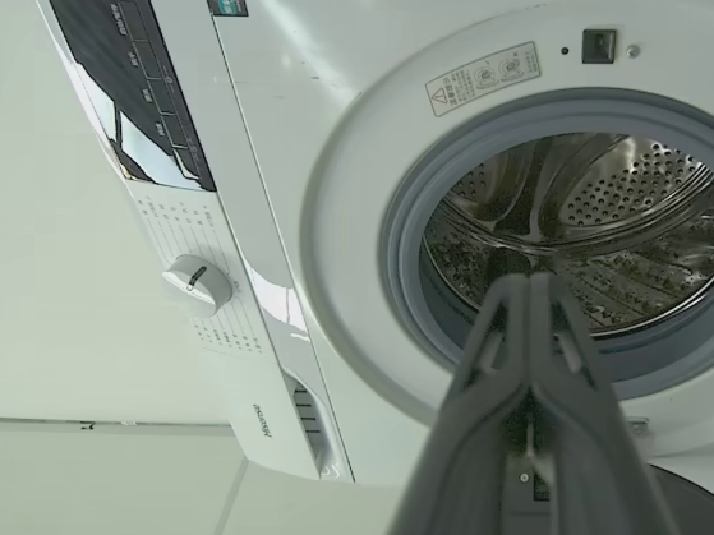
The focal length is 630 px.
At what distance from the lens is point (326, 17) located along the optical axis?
0.407 m

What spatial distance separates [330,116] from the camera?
45.4 centimetres

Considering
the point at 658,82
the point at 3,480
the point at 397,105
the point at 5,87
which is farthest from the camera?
the point at 3,480

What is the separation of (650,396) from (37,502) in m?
1.459

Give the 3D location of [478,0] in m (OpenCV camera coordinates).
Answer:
(0.071, -0.161, 0.373)

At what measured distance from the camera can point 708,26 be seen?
1.170 feet

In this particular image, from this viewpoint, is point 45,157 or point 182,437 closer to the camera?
point 45,157

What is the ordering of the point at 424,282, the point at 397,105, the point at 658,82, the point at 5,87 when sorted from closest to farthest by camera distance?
the point at 658,82 < the point at 397,105 < the point at 424,282 < the point at 5,87

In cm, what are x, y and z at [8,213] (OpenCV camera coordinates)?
(-63.7, -10.2, 137.5)

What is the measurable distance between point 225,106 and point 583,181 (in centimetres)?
38.7

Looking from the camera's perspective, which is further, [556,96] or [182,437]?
[182,437]

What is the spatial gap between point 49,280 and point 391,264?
112.5 cm

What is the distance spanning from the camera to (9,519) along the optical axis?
157.5 centimetres

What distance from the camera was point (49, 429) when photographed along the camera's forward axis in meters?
1.805

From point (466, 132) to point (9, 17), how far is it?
91.4 centimetres

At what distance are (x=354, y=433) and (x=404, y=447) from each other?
5.5 centimetres

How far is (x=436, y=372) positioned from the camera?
625 mm

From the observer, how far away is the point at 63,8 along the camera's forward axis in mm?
468

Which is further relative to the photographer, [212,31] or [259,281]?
[259,281]

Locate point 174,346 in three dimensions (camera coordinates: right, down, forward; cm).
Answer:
(-38.2, 17.0, 151.4)

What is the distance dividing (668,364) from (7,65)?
1.110 meters

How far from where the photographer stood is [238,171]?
0.507m

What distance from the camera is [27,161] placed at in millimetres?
1278
